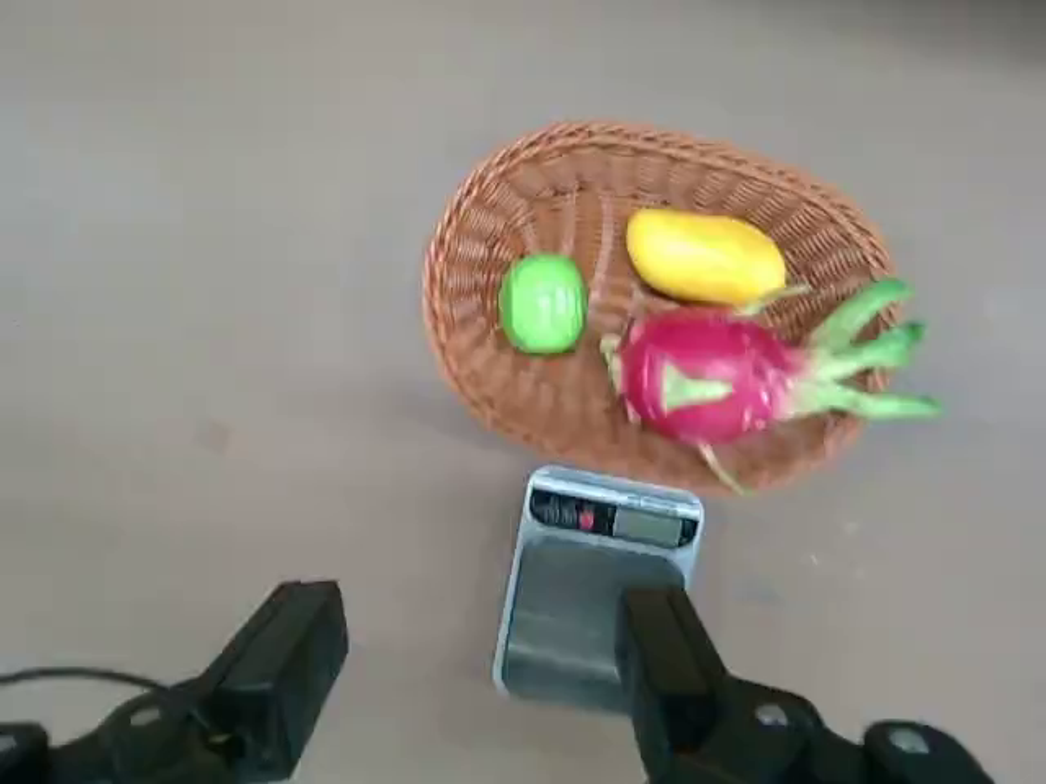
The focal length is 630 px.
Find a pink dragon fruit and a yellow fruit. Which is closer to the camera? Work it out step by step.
Pink dragon fruit: pixel (710, 379), depth ≈ 40.4 cm
Yellow fruit: pixel (695, 257), depth ≈ 45.0 cm
Depths: 40.4 < 45.0
Answer: pink dragon fruit
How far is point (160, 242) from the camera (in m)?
0.533
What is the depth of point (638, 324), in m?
0.451
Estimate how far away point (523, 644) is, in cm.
53.4
